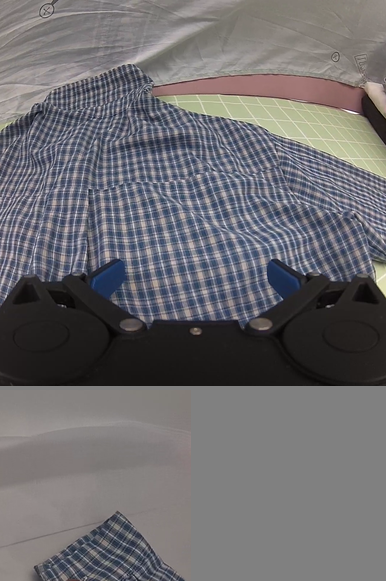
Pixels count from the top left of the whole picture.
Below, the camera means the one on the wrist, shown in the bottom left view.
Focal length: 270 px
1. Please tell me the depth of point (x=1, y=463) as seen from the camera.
9.0 inches.
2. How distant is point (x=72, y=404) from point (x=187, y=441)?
7.9 inches.
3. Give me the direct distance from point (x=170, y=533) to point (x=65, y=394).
6.9 inches.
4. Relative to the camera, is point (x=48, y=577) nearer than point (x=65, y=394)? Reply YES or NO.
YES.
